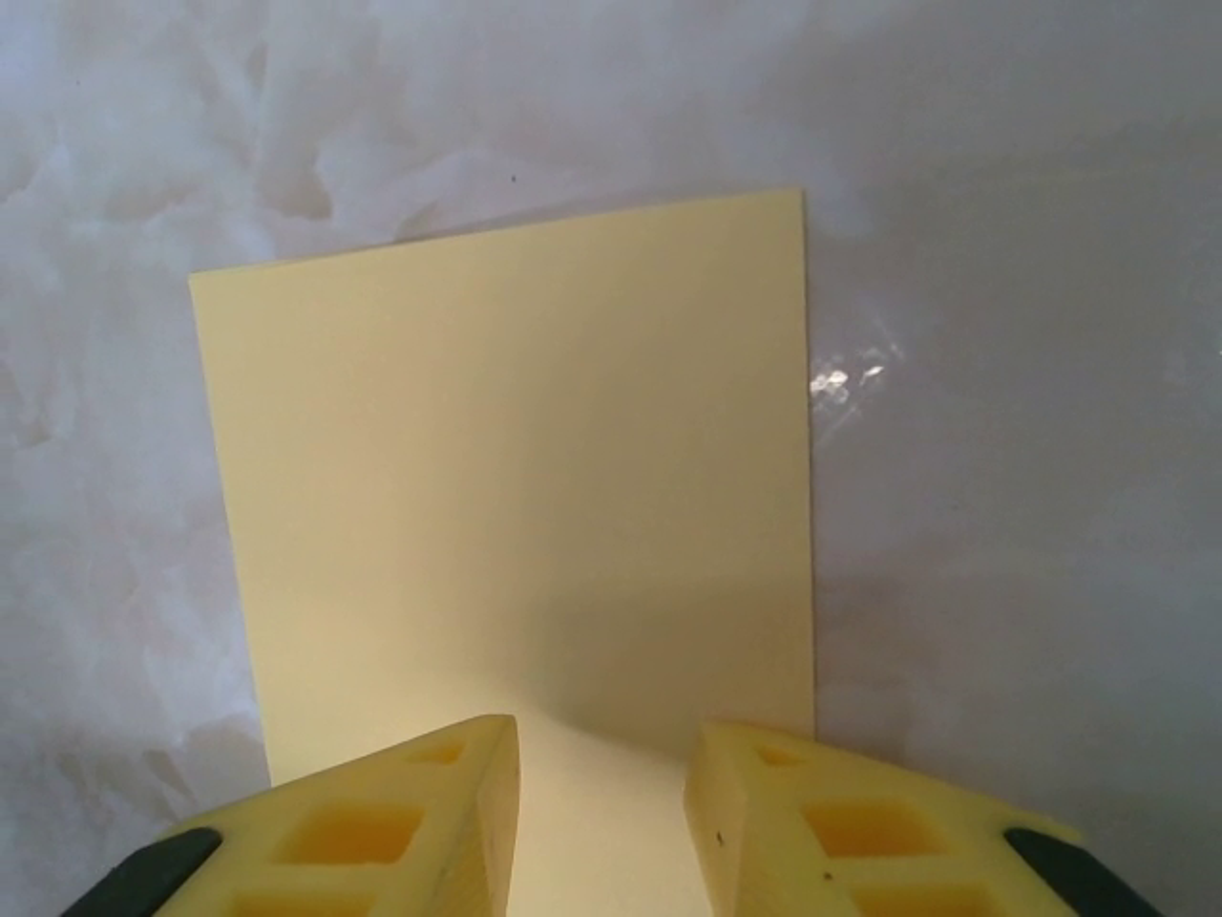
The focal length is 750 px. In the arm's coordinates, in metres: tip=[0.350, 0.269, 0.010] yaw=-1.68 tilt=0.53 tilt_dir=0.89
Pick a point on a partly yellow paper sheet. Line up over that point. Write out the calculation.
Partly yellow paper sheet: pixel (516, 449)
Spot straight below the gripper: (629, 736)
Gap right in the picture ≈ -0.015 m
Gap up in the picture ≈ 0.037 m
Picture right, in the arm's axes = (cos(yaw), sin(yaw)) = (cos(-1.68), sin(-1.68)) = (-0.109, -0.994)
Picture up, in the arm's axes = (-sin(yaw), cos(yaw)) = (0.994, -0.109)
Move = gap right × picture right + gap up × picture up = -0.015 × (-0.109, -0.994) + 0.037 × (0.994, -0.109) = (0.038, 0.011) m
Goal = tip + move = (0.350, 0.269) + (0.038, 0.011) = (0.388, 0.280) m
Length of the move = √(0.038² + 0.011²) = 0.040 m
Lined up already (within 0.02 m)? 0.040 ≥ 0.02, so no
